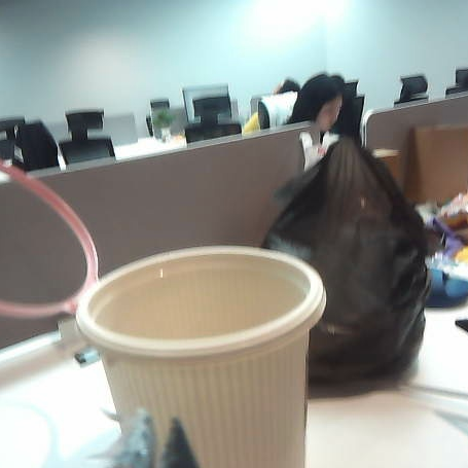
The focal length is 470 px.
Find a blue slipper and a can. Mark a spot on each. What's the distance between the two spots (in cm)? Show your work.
Blue slipper: pixel (447, 289), depth ≈ 91.9 cm
Can: pixel (221, 401), depth ≈ 39.4 cm
Difference in the image plane ≈ 46.5 cm
Depth difference = 91.9 - 39.4 = 52.5 cm
Straight-line distance = √(difference in the image plane² + depth difference²) = √(46.5² + 52.5²) = 70.1 cm
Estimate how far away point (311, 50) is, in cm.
603.3
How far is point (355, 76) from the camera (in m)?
5.68
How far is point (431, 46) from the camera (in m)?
4.83
